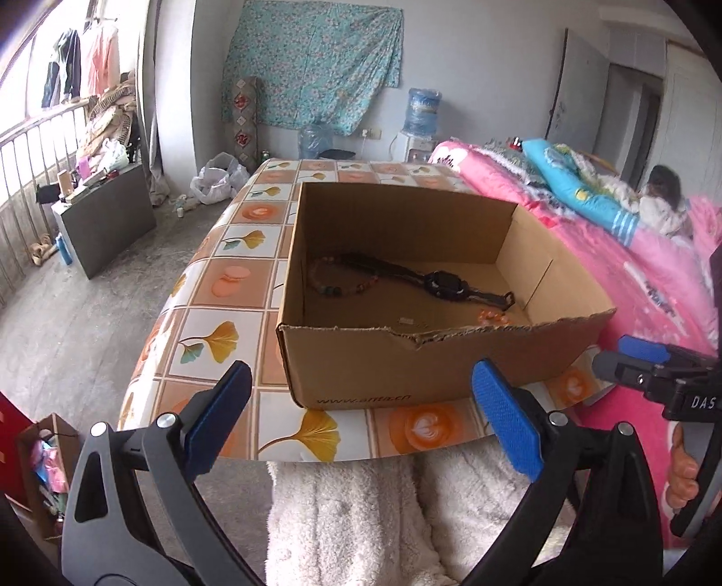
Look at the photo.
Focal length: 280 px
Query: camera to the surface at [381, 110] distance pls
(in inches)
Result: 74.8
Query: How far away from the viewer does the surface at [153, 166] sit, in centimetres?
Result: 137.3
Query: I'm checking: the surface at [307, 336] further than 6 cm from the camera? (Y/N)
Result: Y
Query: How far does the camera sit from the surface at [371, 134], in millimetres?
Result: 2025
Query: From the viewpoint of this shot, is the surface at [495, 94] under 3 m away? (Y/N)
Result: Y
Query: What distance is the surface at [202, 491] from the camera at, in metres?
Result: 0.492
